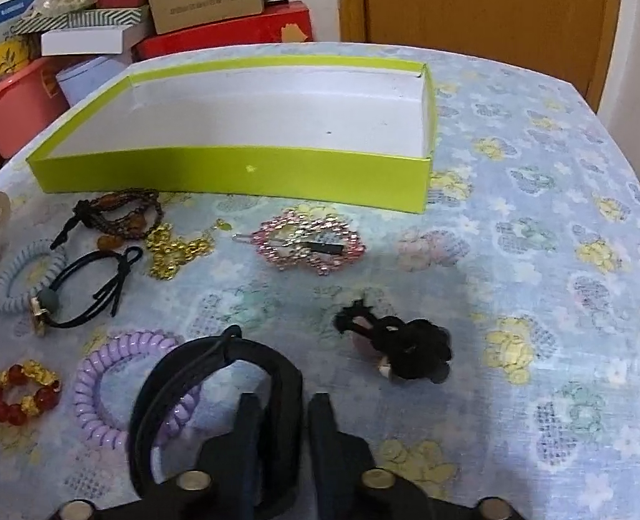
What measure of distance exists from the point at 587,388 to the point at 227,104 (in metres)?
0.310

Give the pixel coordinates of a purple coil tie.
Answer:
[124, 390]

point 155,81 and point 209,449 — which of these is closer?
point 209,449

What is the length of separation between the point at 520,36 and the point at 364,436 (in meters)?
1.199

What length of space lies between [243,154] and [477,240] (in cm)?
12.3

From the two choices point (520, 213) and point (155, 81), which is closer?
point (520, 213)

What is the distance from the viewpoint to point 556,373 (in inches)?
5.01

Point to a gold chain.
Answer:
(177, 250)

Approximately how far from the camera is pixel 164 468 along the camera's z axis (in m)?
0.110

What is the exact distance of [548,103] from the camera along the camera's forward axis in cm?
30.1

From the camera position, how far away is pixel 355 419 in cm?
12.2

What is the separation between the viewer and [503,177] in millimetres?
214

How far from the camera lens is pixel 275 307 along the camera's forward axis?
0.155 m

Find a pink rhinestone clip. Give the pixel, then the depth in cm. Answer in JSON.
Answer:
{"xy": [312, 243], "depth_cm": 17.8}

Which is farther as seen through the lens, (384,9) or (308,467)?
(384,9)

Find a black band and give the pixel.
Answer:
(220, 383)

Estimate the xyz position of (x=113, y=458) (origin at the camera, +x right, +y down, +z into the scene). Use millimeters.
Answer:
(-75, 71, 111)

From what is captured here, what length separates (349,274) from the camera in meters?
0.166

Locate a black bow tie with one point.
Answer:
(399, 346)

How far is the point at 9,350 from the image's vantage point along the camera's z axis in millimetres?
144

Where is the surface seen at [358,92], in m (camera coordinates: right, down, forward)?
(0.033, -0.136, 0.290)

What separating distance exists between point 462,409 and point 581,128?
29.5 cm
